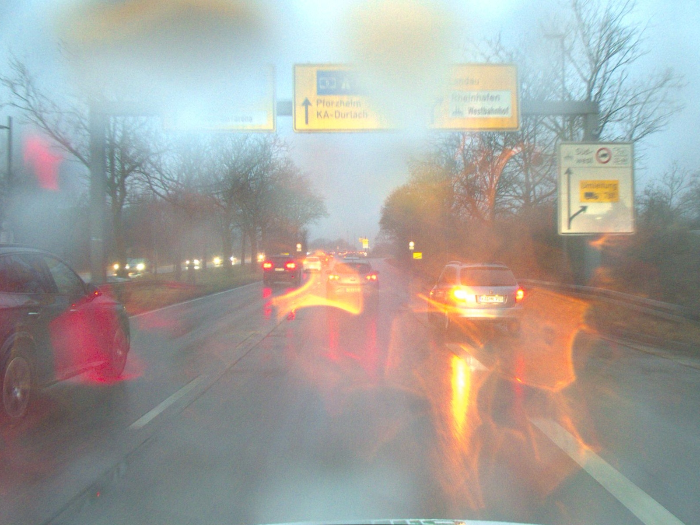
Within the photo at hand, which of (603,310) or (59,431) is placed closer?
(59,431)

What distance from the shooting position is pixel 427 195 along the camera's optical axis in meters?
21.7

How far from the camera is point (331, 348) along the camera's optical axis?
70.8 feet

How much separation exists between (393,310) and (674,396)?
870 cm

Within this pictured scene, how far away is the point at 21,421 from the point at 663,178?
19523 millimetres

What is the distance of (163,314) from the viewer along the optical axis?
71.3 feet

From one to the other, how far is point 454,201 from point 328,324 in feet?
17.6

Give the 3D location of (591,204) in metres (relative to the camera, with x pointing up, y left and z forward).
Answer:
(1.68, -7.42, 21.50)

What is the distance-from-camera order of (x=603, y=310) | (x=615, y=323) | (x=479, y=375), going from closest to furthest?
(x=479, y=375), (x=615, y=323), (x=603, y=310)

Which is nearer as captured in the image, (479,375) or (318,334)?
(479,375)

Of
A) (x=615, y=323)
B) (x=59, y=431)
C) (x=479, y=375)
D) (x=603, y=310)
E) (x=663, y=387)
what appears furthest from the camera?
(x=663, y=387)

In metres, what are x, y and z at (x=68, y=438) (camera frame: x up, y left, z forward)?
(-1.46, 2.46, 6.26)

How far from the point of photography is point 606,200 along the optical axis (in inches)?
846

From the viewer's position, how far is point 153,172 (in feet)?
69.8

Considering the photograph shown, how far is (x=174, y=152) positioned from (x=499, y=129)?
388 inches

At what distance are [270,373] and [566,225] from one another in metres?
10.0

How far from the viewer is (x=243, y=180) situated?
70.7 ft

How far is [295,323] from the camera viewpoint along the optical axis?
2160 cm

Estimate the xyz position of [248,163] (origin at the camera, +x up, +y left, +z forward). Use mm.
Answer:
(2850, 3062, 21464)

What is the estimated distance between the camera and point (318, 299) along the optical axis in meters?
22.5

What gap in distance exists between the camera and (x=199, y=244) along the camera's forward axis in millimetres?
21485

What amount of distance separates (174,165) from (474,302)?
36.5 feet

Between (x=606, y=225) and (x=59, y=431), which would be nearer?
(x=59, y=431)
